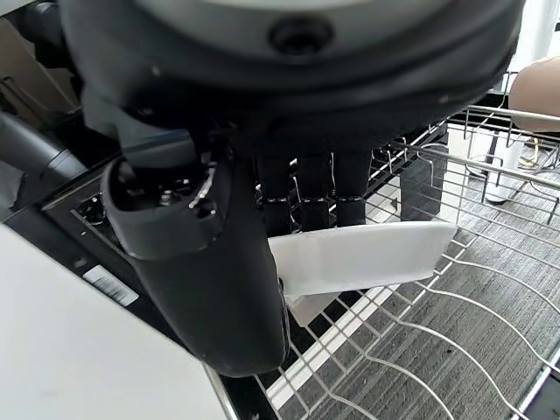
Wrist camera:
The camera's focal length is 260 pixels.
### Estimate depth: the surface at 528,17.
Roughly 48.4 centimetres

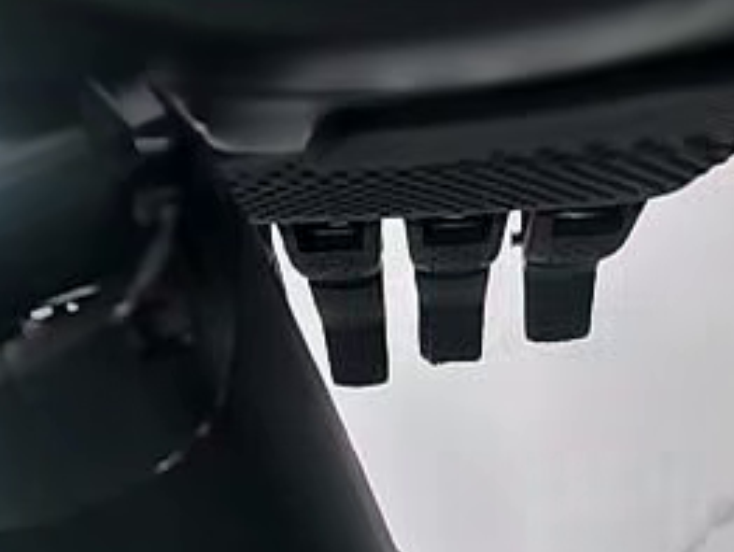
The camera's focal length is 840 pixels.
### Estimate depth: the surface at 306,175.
Roughly 6.5 centimetres

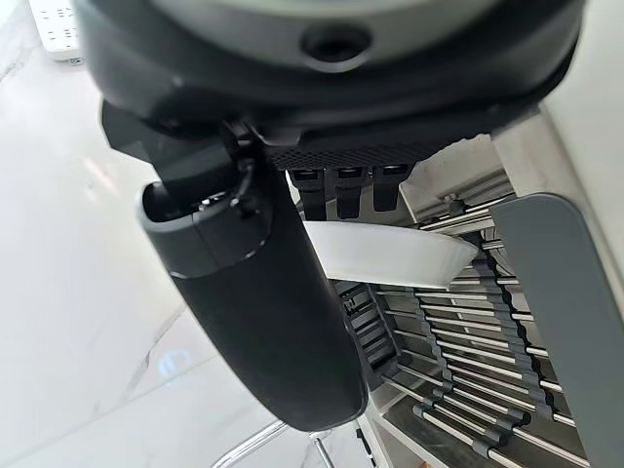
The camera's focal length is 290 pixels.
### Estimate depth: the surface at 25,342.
Roughly 41.5 centimetres

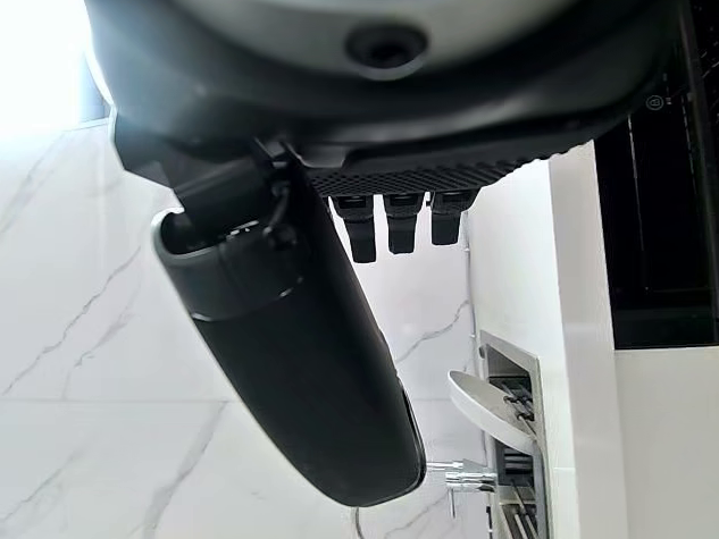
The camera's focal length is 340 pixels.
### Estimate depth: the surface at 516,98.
Roughly 4.8 centimetres

